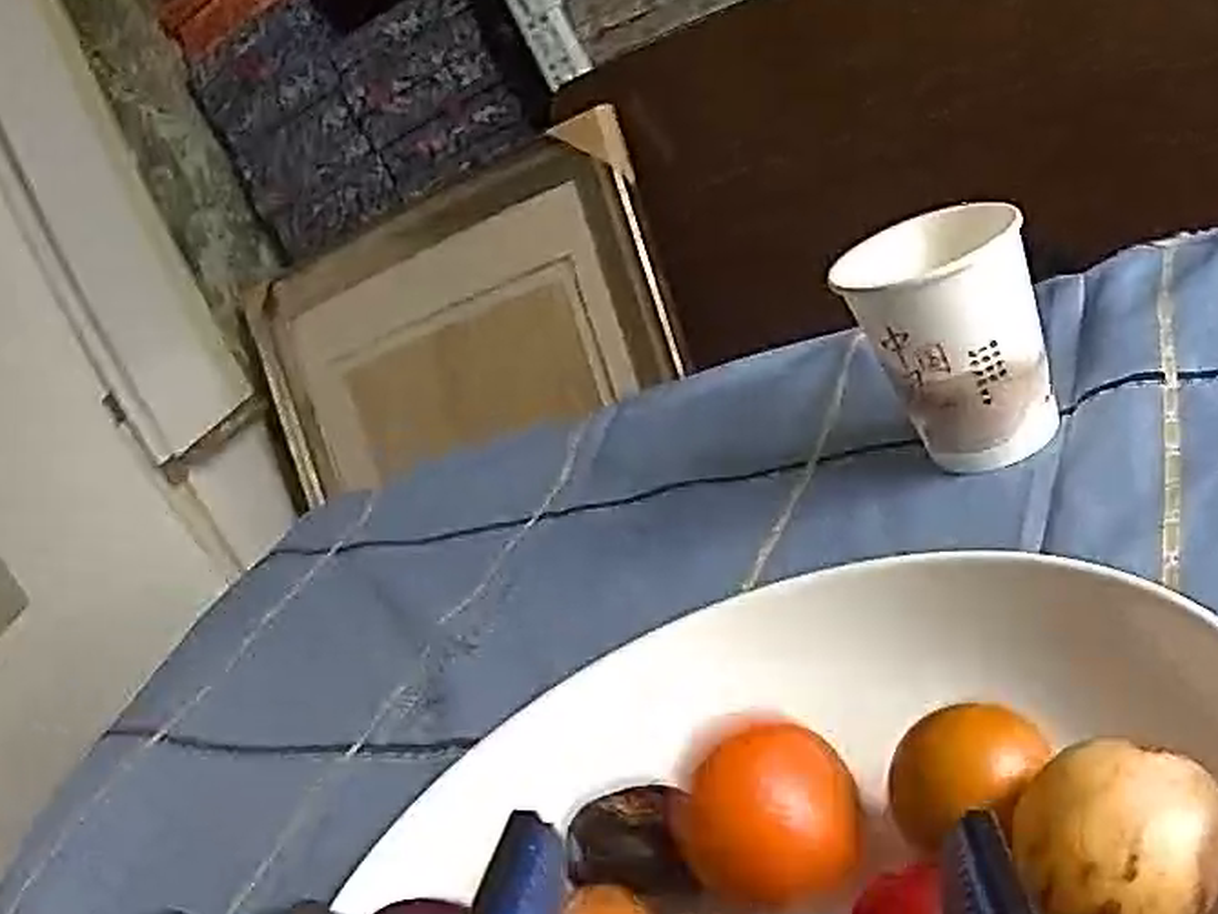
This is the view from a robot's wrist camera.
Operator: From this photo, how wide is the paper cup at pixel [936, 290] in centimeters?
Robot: 6.1
